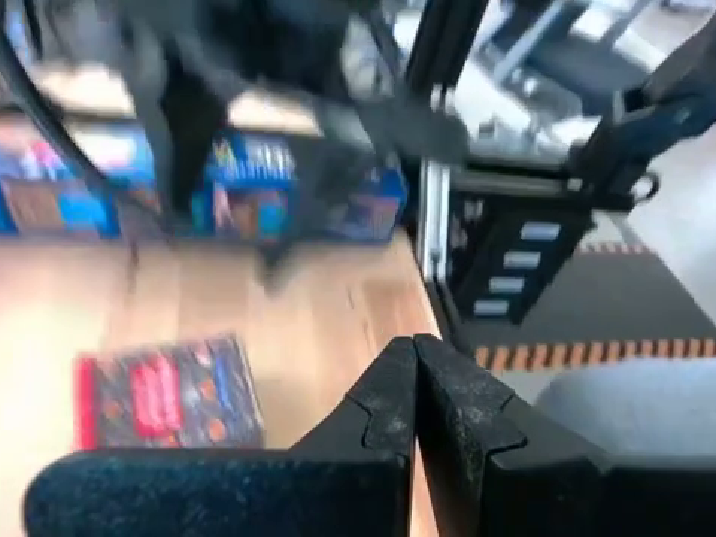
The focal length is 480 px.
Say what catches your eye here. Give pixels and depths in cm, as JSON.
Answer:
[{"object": "long blue box", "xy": [137, 164], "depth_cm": 32.5}]

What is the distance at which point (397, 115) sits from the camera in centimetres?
16.8

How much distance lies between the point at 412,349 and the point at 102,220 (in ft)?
1.034

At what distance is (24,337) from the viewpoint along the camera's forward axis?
0.284 meters

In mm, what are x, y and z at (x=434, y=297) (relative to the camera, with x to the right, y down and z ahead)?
(62, 24, 390)

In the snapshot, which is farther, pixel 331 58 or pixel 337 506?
pixel 331 58

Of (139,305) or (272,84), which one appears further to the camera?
(139,305)

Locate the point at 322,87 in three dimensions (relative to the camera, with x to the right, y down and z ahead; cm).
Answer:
(-1.4, -7.3, 19.5)

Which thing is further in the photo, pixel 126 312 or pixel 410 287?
pixel 410 287

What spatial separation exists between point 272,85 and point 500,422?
0.176 m

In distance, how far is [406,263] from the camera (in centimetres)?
41.1

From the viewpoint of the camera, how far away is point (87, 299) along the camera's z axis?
0.313 metres

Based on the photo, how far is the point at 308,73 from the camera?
19.3 cm

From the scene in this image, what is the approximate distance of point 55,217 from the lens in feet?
1.090

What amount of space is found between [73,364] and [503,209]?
1.326ft

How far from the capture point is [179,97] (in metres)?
0.211

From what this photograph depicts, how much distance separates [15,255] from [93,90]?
21.7 cm

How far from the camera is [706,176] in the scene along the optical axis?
8.565 feet
